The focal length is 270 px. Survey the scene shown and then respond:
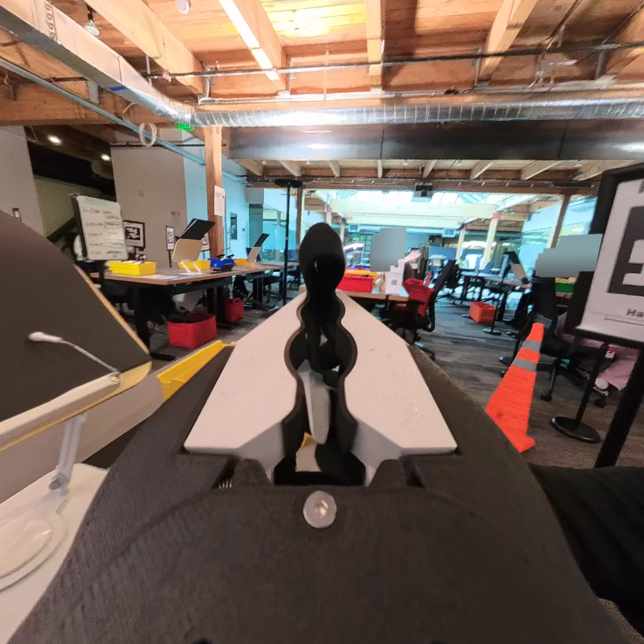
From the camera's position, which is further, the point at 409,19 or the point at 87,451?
the point at 409,19

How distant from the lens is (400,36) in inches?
121.24

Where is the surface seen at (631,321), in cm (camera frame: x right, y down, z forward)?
(54.8, 0.0, 47.8)

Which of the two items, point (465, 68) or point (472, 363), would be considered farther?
point (465, 68)

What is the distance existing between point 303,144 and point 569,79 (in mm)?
3330

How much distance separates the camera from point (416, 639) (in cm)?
3.6

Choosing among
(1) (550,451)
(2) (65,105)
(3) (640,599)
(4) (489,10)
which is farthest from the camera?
(2) (65,105)

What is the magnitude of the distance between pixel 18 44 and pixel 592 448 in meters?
7.00

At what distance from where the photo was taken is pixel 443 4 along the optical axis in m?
2.68

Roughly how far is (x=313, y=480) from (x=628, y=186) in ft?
2.36

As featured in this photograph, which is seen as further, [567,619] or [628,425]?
[628,425]

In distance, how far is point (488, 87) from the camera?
3225 mm

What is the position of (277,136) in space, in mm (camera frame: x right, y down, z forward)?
(-681, -2867, 4172)

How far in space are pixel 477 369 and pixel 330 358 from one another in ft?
9.89

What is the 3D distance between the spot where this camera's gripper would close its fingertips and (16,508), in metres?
0.49

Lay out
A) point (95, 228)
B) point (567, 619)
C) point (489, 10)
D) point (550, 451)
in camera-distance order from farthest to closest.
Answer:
point (489, 10) > point (550, 451) > point (95, 228) > point (567, 619)

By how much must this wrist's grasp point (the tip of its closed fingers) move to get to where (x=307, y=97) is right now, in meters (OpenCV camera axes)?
(-0.186, -2.836, 3.285)

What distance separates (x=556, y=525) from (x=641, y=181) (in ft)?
2.29

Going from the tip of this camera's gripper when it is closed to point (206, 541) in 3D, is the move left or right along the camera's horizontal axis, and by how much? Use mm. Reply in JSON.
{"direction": "left", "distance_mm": 19}

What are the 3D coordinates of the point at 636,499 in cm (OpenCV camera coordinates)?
(27.2, 15.3, 23.4)

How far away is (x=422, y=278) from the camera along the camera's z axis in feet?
9.82

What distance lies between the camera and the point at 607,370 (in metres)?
2.08

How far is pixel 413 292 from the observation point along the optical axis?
2.44 meters

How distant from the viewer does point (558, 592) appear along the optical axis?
0.140ft

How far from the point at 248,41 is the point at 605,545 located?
13.743 feet

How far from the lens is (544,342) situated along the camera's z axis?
87.32 inches

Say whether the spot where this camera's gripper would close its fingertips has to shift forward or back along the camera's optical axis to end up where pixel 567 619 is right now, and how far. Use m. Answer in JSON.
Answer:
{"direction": "back", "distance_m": 0.113}
